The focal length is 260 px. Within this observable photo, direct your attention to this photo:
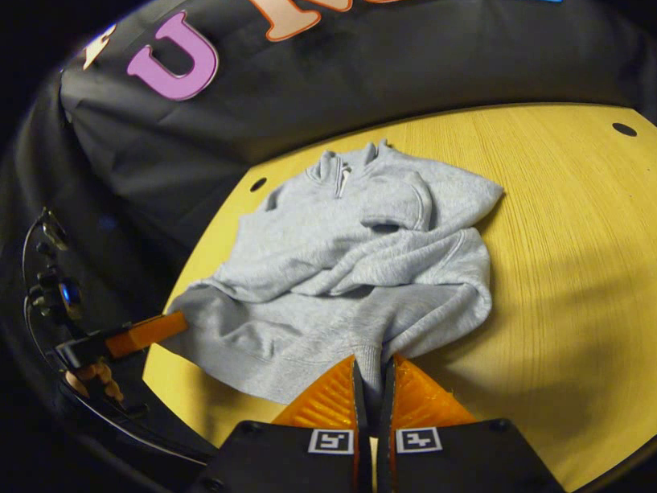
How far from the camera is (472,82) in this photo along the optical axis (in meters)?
0.338

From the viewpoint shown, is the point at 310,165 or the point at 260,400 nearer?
the point at 260,400

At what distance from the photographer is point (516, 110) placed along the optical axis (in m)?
0.366

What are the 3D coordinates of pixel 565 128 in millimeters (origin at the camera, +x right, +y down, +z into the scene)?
(419, -260, 273)

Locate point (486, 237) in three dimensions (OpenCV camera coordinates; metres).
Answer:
(0.180, -0.013, 0.256)

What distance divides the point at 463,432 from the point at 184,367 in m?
0.486

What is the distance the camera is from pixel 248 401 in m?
0.270

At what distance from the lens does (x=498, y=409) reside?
0.142 metres

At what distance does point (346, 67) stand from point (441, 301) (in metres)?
0.498

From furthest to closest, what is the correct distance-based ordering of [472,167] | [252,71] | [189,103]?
[189,103] > [252,71] > [472,167]

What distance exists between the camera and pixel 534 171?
267 mm

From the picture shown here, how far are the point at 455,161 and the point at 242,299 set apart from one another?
40.8cm

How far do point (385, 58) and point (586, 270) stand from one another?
0.501 metres

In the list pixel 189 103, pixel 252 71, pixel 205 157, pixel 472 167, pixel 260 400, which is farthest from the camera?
pixel 205 157

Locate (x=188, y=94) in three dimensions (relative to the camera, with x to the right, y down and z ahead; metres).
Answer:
(-0.364, -0.410, 0.454)

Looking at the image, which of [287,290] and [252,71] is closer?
[287,290]

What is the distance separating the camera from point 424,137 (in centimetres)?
44.5

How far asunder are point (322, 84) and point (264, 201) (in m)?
0.304

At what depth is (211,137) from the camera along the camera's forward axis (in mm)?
606

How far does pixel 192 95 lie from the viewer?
0.461 metres

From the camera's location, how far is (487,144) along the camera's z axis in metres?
0.348

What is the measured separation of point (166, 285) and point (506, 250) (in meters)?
1.160

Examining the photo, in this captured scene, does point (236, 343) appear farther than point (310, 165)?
No
